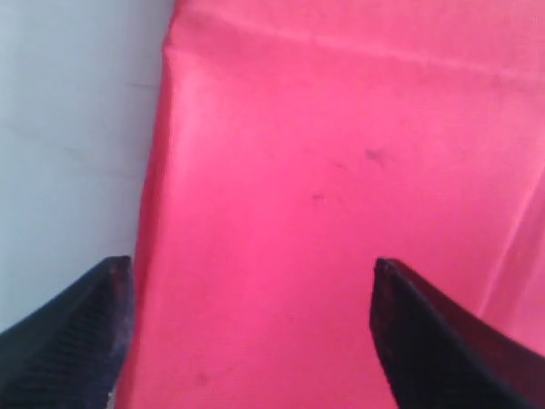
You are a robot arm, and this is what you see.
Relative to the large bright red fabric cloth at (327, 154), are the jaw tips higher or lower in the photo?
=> Lower.
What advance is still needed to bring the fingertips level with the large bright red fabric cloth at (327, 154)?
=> About 0.064 meters.
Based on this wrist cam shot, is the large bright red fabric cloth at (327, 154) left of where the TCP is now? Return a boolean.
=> false
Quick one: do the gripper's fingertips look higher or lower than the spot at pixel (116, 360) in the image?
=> Higher.
